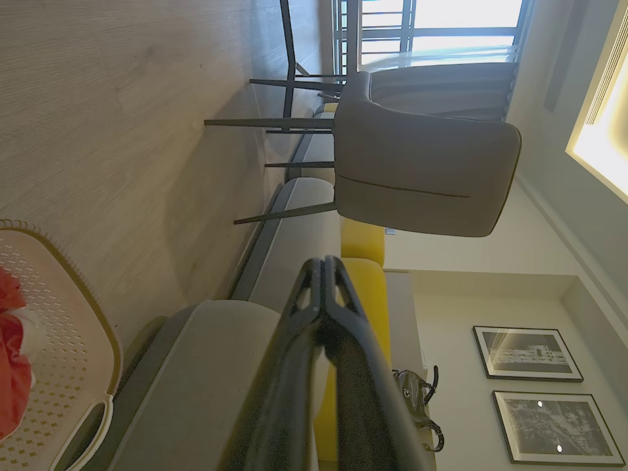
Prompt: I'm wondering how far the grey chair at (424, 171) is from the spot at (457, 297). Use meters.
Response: 2.43 metres

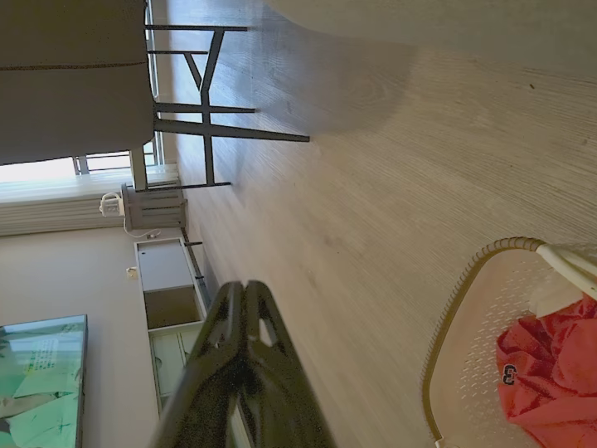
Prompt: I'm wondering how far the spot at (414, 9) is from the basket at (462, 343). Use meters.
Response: 0.39 metres

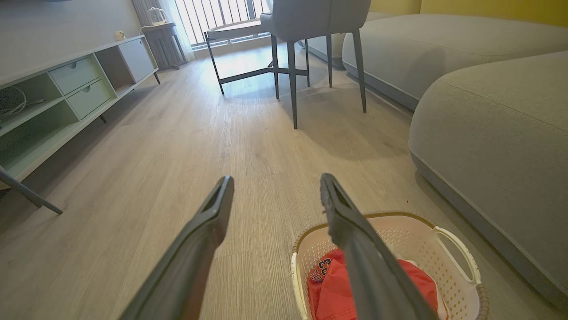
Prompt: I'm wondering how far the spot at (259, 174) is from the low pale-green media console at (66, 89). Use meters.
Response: 1.26 metres

